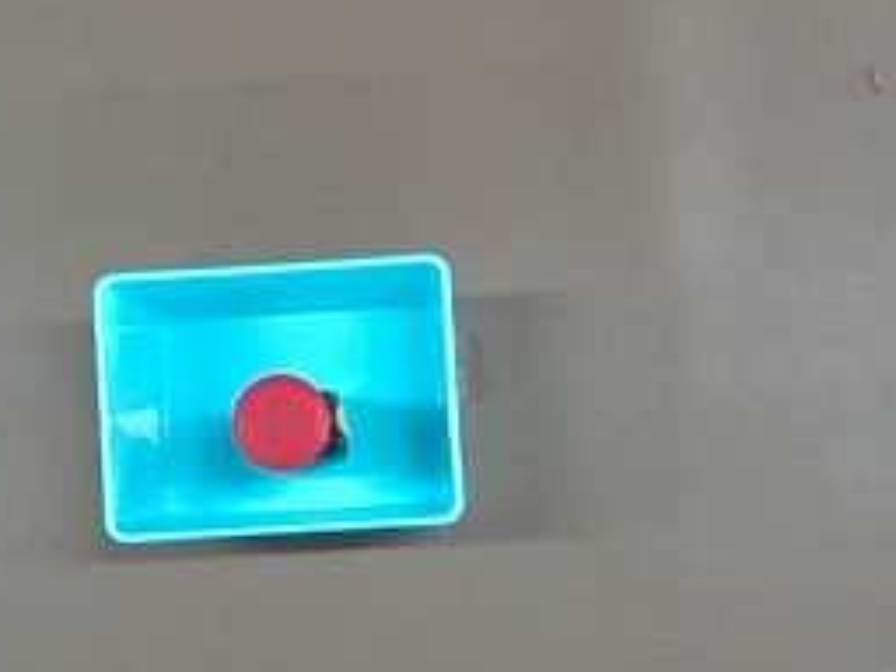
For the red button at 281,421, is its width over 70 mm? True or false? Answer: false
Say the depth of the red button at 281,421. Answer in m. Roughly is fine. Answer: 0.54 m from the camera.
